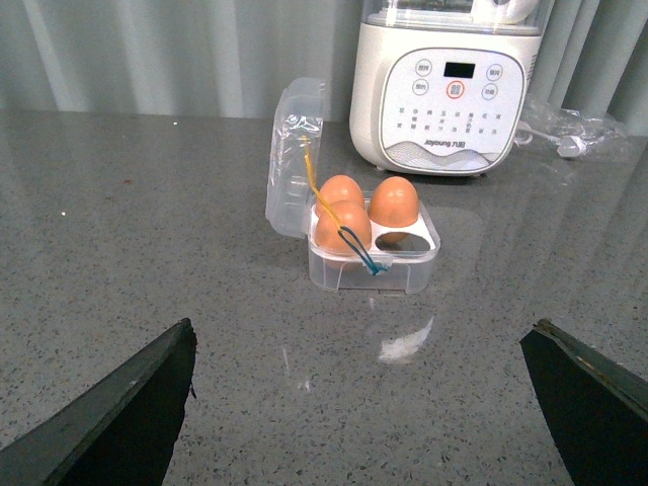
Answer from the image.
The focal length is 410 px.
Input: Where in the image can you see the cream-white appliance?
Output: x=444, y=85
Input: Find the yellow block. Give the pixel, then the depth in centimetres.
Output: This image doesn't seem to have a yellow block in it.
